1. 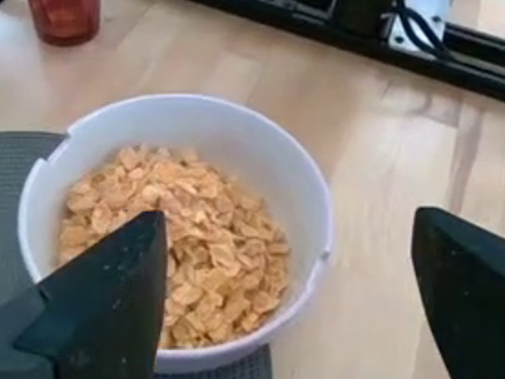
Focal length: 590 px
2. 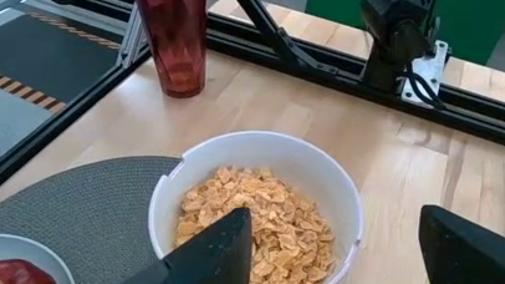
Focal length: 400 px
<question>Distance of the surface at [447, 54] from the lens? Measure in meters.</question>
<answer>Approx. 0.679 m</answer>
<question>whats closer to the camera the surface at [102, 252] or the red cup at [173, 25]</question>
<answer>The surface at [102, 252]</answer>
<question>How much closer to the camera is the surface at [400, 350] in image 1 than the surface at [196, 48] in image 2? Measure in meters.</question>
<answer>0.139 m</answer>
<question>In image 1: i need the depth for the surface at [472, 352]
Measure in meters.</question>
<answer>Approx. 0.088 m</answer>
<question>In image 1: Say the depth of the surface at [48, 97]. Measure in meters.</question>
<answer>Approx. 0.522 m</answer>
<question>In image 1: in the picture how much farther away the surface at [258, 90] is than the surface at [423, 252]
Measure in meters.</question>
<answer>Approx. 0.457 m</answer>
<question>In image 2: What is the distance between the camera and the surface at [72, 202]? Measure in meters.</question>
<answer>Approx. 0.464 m</answer>
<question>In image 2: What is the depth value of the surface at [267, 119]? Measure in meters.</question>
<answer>Approx. 0.574 m</answer>
